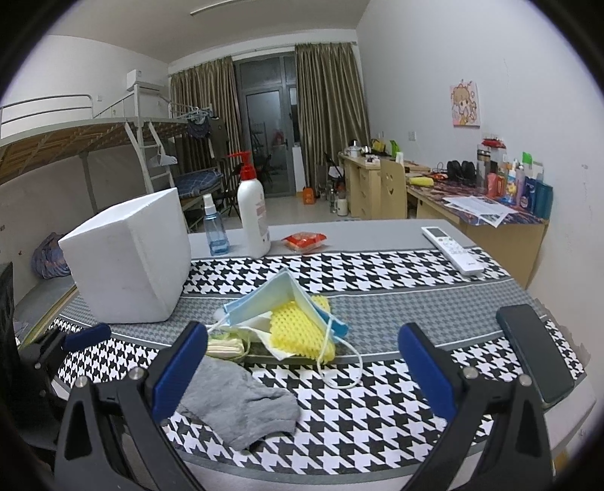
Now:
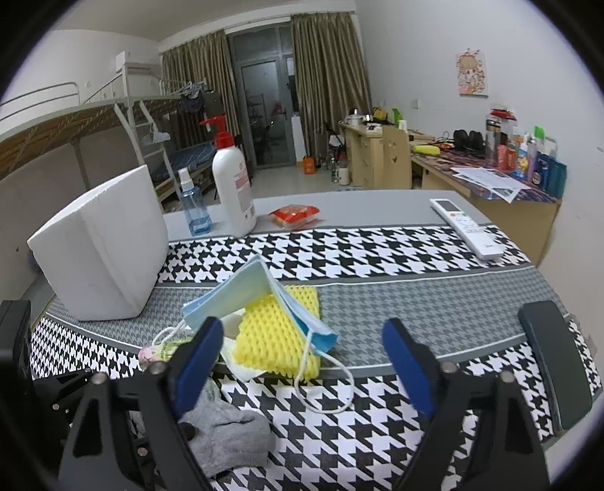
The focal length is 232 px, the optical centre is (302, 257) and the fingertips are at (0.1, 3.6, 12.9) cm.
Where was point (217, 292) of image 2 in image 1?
[252, 297]
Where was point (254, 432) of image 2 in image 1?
[284, 403]
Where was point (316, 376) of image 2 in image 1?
[332, 361]
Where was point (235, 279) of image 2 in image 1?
[265, 287]
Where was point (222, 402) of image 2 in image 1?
[254, 382]
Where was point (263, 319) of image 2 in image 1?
[289, 317]
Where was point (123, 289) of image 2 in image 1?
[158, 294]
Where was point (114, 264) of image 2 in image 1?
[151, 272]
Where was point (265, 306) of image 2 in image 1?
[289, 309]
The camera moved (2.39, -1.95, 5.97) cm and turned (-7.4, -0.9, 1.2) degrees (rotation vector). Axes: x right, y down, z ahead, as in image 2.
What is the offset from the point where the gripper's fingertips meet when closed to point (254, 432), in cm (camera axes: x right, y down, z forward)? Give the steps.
Match in image 1: (284, 403)
Lens distortion: too large to triangulate
Depth: about 12.5 cm
Right of the camera: about -3.4 cm
Down from the camera: about 12.1 cm
From the fingertips = (right, down, depth) - fingertips = (-3.4, 12.1, 12.5) - (0.1, 3.6, 12.9) = (-3.5, 8.5, -0.4) cm
If I closed now, would that point be between the fingertips? no
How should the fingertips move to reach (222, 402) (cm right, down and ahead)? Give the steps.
Match in image 1: (254, 382)
Lens distortion: too large to triangulate
Depth: about 14.4 cm
Right of the camera: about -6.1 cm
Down from the camera: about 11.0 cm
From the fingertips = (right, down, depth) - fingertips = (-6.1, 11.0, 14.4) - (0.1, 3.6, 12.9) = (-6.2, 7.4, 1.5) cm
If I closed now, would that point be between the fingertips? no
